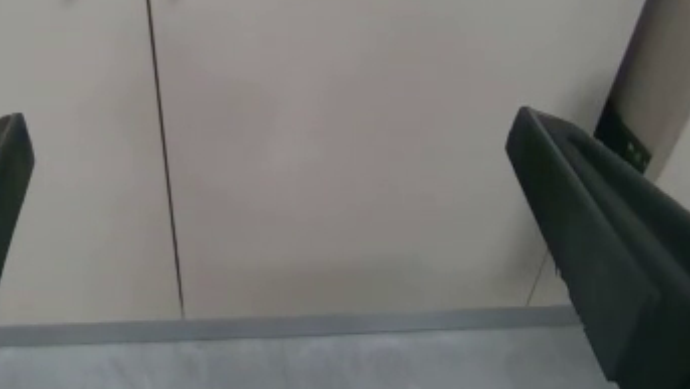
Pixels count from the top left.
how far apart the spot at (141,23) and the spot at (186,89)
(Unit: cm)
around 7.1 cm
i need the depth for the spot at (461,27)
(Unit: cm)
around 55.1 cm
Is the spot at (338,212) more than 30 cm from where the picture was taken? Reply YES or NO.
YES
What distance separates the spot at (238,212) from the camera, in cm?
around 63.9 cm
